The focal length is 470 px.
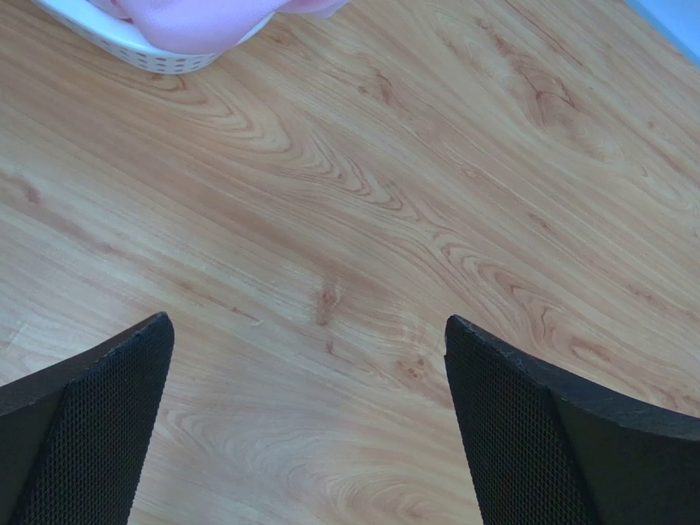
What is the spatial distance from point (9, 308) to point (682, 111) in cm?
63.8

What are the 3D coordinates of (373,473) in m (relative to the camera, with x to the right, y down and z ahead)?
(0.017, 0.160, 0.358)

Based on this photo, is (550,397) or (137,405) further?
(137,405)

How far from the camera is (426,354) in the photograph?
383 mm

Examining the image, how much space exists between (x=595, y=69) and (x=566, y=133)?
0.078m

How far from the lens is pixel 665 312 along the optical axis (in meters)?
0.493

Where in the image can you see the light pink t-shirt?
[209,20]

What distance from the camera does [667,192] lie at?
50.7 centimetres

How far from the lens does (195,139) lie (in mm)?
323

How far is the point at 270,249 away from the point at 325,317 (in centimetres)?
6.5

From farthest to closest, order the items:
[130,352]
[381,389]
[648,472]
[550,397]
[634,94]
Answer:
[634,94]
[381,389]
[130,352]
[550,397]
[648,472]

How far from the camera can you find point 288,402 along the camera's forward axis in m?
0.336

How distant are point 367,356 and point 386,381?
0.026 m

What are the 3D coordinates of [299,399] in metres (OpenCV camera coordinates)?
(-0.037, 0.099, 0.339)

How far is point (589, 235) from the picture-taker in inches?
18.16

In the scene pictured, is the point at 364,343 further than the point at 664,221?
No

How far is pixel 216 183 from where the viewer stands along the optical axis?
1.072ft

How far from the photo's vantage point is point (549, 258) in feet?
1.445
